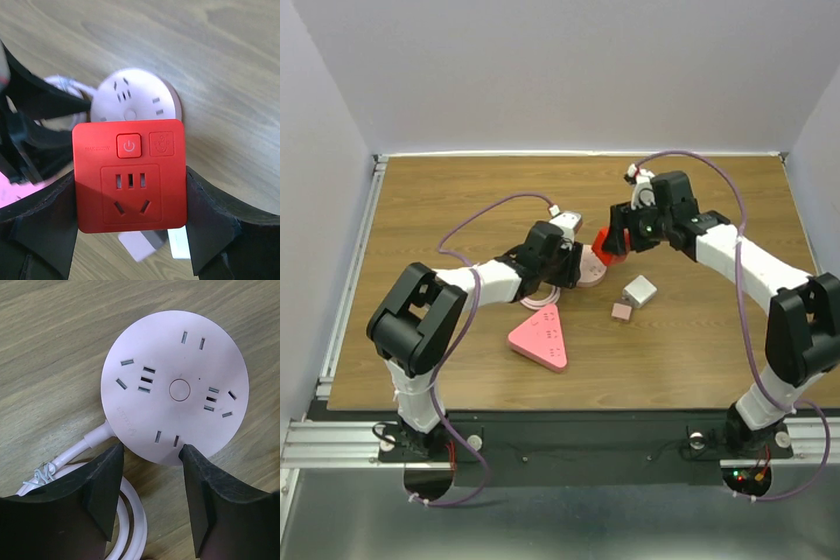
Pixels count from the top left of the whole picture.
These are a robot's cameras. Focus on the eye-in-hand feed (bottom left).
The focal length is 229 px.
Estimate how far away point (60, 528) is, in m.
0.061
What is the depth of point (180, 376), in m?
0.146
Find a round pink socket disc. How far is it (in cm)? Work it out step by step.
Location: (174, 388)
Edge pixels: (102, 406), (245, 367)
Size in pixels = sqrt((245 - 102)**2 + (406 - 367)**2) = 148 px
True size ~ 9.8 cm
Depth = focal length * true size / size in pixels = 229 * 9.8 / 148 = 15.2 cm
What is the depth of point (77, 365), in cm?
16.2
